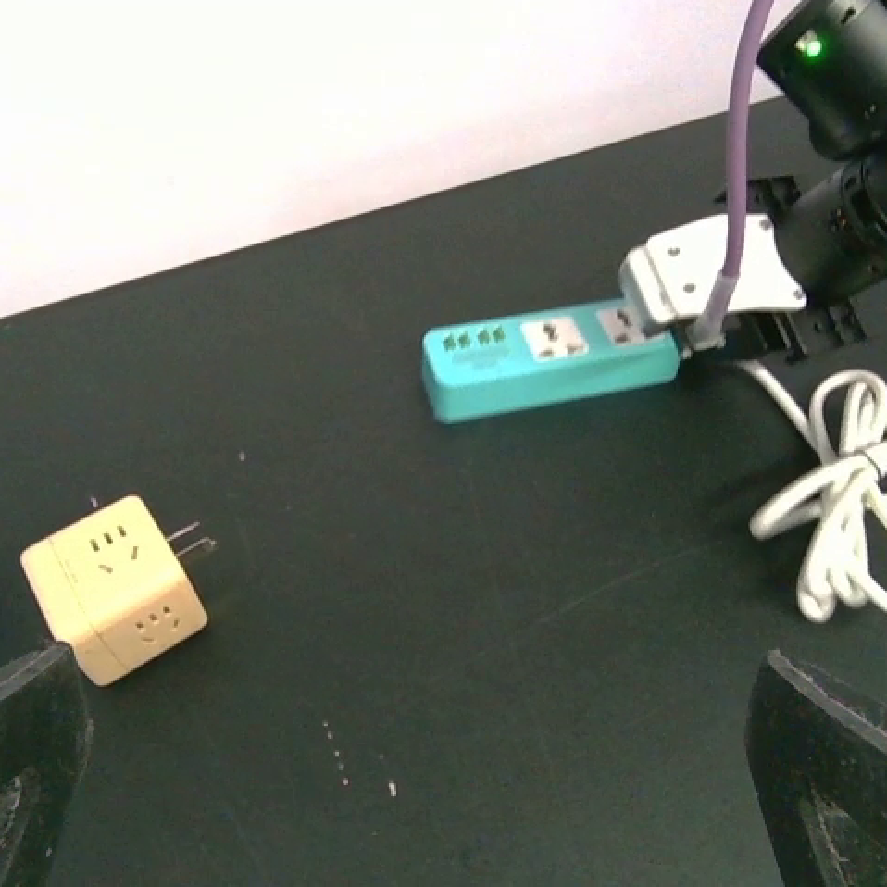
Of the orange cube adapter and the coil, the object with the larger distance to the gripper's fingertips is the coil.
Horizontal direction the teal socket strip must be moved in the image to align with the gripper: left.
In this shot, the vertical image direction of the orange cube adapter with respect to the teal socket strip is down.
